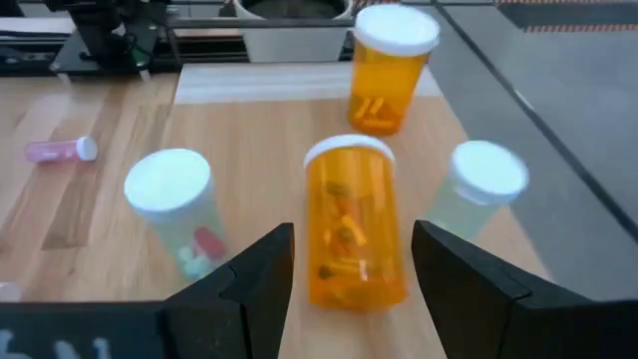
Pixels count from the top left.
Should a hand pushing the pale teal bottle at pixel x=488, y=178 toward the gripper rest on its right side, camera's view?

yes

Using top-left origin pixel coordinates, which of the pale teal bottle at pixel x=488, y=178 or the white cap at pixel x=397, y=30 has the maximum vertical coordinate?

the pale teal bottle

